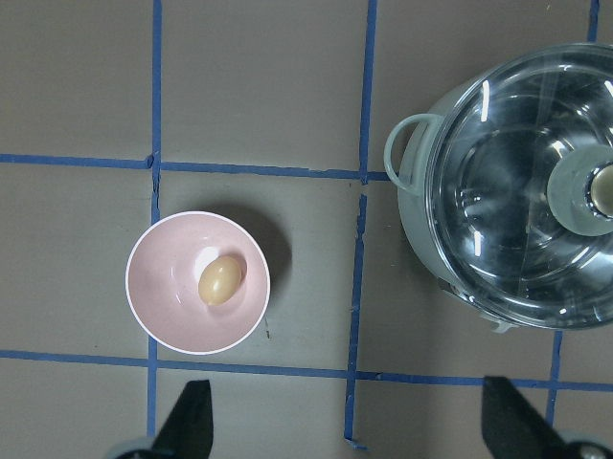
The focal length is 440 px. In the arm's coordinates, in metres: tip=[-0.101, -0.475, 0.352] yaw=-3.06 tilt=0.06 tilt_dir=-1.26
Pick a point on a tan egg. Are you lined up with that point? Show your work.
Tan egg: at (220, 279)
Spot straight below the gripper: (326, 264)
Error right in the image ≈ -0.117 m
Error up in the image ≈ -0.010 m
Image right, in the arm's axes = (cos(yaw), sin(yaw)) = (cos(-3.06), sin(-3.06)) = (-0.997, -0.082)
Image up, in the arm's axes = (-sin(yaw), cos(yaw)) = (0.082, -0.997)
Move = error right · image right + error up · image up = -0.117 · (-0.997, -0.082) + (-0.010) · (0.082, -0.997) = (0.116, 0.020) m
New position = tip + move = (-0.101, -0.475) + (0.116, 0.020) = (0.015, -0.455) m
Distance to move = √(0.116² + 0.020²) = 0.118 m
Lined up (within 0.02 m)? 0.118 ≥ 0.02, so no
